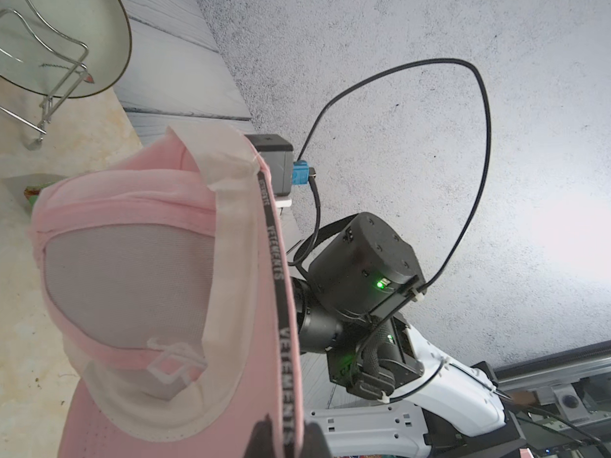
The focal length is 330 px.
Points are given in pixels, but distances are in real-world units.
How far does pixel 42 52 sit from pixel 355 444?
1.975 ft

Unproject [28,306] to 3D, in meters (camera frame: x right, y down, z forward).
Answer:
(-0.305, 0.080, 0.330)

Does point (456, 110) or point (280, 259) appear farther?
point (456, 110)

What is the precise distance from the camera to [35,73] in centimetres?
37.3

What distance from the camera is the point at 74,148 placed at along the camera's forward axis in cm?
47.0

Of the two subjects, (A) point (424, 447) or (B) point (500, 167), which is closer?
(A) point (424, 447)

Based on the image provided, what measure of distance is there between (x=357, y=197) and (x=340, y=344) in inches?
16.57

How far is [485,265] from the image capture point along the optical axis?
2.216 ft

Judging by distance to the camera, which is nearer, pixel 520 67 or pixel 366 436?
pixel 366 436

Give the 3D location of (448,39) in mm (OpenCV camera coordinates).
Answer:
(235, -294, 586)

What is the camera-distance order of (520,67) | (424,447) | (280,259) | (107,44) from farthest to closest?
(520,67), (424,447), (107,44), (280,259)

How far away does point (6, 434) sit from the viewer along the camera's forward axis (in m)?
0.274

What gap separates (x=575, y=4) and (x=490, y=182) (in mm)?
267

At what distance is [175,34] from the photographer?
0.596m

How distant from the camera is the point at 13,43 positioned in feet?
1.127

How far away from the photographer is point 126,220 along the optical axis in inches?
5.99

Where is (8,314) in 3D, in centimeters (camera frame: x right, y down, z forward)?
(-30.9, 8.4, 31.0)

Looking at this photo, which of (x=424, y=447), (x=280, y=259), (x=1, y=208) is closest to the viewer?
(x=280, y=259)

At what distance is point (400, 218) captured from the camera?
670 mm

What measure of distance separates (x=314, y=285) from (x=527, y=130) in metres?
0.552

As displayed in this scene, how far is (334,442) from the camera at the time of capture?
0.444 meters

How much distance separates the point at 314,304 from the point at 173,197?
5.59 inches

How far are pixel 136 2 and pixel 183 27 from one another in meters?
0.091
